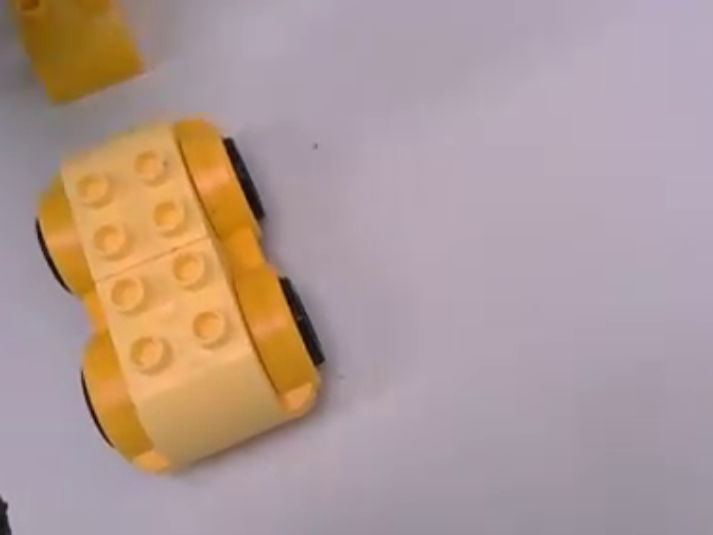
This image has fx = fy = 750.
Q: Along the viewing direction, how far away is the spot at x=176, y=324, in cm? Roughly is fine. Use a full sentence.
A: The depth of the spot at x=176, y=324 is 18cm.
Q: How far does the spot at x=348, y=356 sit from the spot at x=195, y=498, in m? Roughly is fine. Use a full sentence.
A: The straight-line distance between the spot at x=195, y=498 and the spot at x=348, y=356 is 0.06m.
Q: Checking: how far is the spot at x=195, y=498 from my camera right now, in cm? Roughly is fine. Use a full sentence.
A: The depth of the spot at x=195, y=498 is 21cm.
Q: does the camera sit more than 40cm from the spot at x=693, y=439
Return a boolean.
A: False
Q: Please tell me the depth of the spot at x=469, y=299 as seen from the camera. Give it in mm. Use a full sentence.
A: Looking through the camera, the spot at x=469, y=299 is about 219mm away.
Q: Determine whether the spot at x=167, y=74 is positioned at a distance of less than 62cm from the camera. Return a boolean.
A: True
